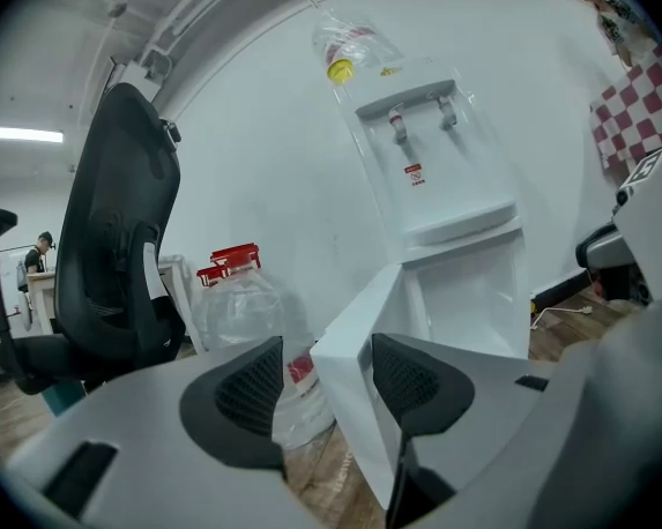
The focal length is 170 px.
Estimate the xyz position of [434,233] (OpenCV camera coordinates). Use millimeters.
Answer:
(185, -53, 281)

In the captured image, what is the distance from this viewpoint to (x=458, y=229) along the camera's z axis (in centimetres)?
26.2

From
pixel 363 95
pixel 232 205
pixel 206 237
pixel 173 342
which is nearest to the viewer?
pixel 363 95

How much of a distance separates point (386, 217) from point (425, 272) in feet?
0.496

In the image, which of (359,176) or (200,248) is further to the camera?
(200,248)

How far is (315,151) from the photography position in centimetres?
63.2

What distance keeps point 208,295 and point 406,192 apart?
0.500 m

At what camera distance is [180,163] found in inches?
39.14

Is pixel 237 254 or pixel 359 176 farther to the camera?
pixel 359 176

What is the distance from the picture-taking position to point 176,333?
39.5cm

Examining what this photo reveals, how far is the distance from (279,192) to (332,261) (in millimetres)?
391

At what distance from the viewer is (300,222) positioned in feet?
2.319

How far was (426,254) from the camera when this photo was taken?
1.000ft

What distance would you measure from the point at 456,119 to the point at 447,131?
0.041 m

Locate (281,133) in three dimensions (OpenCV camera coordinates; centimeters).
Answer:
(-23.0, -60.8, 66.9)

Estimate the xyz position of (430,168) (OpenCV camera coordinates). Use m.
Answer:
(0.207, -0.197, 0.302)

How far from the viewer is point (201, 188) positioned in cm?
91.5

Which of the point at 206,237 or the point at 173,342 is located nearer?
the point at 173,342

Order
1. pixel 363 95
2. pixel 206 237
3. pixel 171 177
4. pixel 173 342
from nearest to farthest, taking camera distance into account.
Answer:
pixel 363 95 → pixel 173 342 → pixel 171 177 → pixel 206 237

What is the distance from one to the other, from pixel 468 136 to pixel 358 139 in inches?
9.46

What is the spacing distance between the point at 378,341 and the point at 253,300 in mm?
302

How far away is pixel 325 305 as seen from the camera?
2.398ft

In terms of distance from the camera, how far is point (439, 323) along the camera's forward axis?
379 mm
